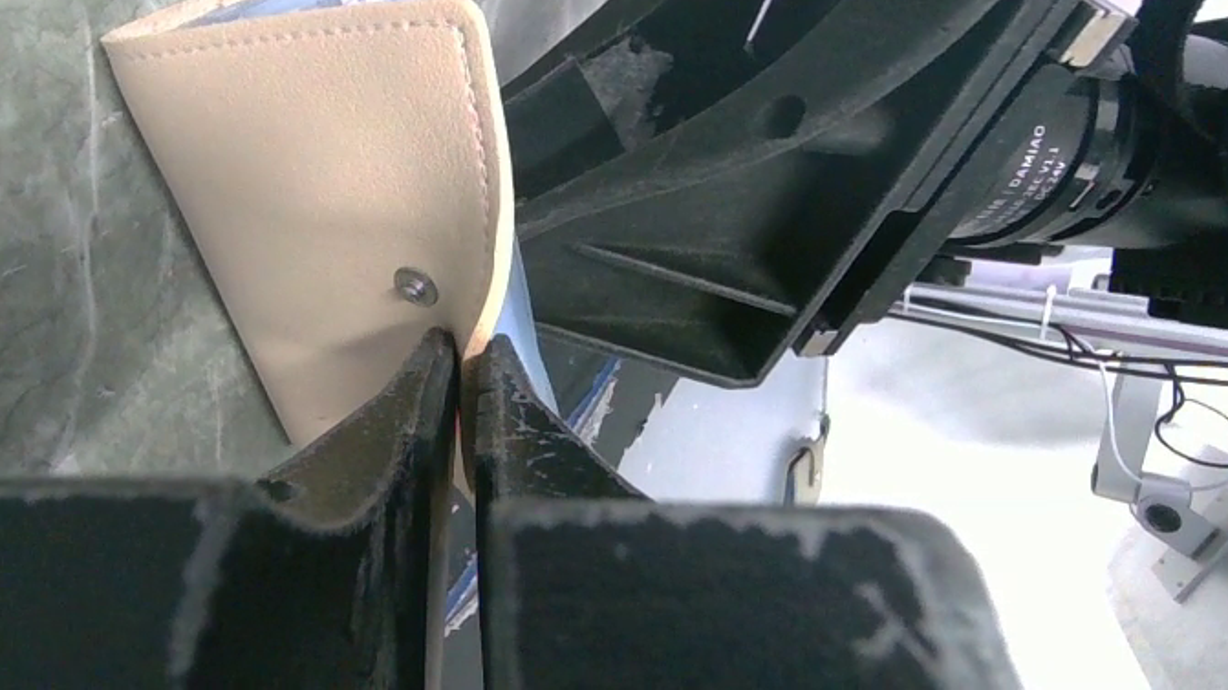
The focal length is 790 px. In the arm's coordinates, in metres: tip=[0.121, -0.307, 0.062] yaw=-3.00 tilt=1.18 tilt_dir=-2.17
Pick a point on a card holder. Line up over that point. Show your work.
Card holder: pixel (319, 114)
Where the gripper would land: (377, 332)
Offset right in the image ~ -0.025 m
Offset up in the image ~ 0.042 m
Image right, in the arm's axes = (cos(yaw), sin(yaw)) = (cos(-3.00), sin(-3.00)) = (-0.990, -0.141)
Image up, in the arm's axes = (-sin(yaw), cos(yaw)) = (0.141, -0.990)
Move = offset right * image right + offset up * image up = -0.025 * (-0.990, -0.141) + 0.042 * (0.141, -0.990) = (0.031, -0.038) m
New position = tip + move = (0.121, -0.307) + (0.031, -0.038) = (0.152, -0.345) m
Length of the move = sqrt(0.031**2 + (-0.038)**2) = 0.049 m
Already lined up (within 0.02 m)? 0.049 >= 0.02, so no
